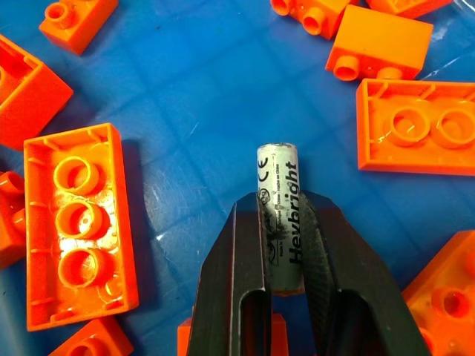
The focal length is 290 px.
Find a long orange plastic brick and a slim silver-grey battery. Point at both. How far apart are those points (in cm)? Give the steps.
Long orange plastic brick: at (79, 252), depth ≈ 9.5 cm
Slim silver-grey battery: at (277, 159), depth ≈ 10.1 cm
Difference in the image plane ≈ 7.2 cm
Depth difference = 10.1 - 9.5 = 0.6 cm
Straight-line distance = sqrt(difference in the image plane^2 + depth difference^2) = sqrt(7.2^2 + 0.6^2) = 7.2 cm
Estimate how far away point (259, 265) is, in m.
0.06
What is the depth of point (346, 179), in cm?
11.2
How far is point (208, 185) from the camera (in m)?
0.11
